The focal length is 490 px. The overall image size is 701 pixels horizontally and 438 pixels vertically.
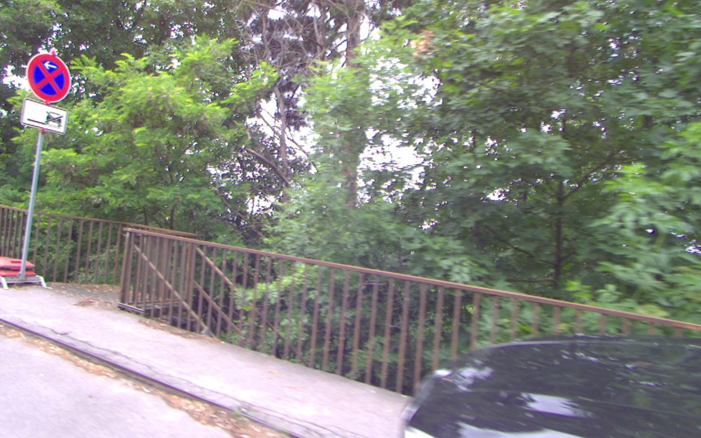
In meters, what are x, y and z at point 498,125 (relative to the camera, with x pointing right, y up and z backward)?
(1.45, 0.89, -4.99)

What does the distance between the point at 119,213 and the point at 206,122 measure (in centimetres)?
225

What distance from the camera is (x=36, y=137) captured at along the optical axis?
27.0ft

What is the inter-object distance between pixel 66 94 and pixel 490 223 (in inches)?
221

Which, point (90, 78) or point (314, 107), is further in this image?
point (90, 78)

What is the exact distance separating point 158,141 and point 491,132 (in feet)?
15.4

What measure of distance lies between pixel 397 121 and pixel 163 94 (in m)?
3.41

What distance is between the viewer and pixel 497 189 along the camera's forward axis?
195 inches

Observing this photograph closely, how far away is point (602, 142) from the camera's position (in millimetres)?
6074

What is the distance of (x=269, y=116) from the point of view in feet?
41.5

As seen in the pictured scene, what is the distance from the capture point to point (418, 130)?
680cm

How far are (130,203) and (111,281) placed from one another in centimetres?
165

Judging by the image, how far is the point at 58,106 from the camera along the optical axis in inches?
254

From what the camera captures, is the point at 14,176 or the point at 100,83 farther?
the point at 14,176

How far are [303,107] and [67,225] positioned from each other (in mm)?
4832

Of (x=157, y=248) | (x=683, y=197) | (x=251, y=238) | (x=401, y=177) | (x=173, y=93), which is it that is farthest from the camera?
(x=251, y=238)

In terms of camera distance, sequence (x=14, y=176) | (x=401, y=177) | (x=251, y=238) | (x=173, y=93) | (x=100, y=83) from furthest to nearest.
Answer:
(x=251, y=238), (x=14, y=176), (x=100, y=83), (x=173, y=93), (x=401, y=177)

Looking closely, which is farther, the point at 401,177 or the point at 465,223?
the point at 401,177

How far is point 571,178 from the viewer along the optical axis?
5.41m

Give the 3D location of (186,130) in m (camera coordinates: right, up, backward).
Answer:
(-2.86, 1.48, -8.32)

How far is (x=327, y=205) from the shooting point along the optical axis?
530 centimetres

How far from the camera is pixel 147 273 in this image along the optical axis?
5889 mm

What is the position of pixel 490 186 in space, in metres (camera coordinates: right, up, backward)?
(1.37, 0.31, -4.97)
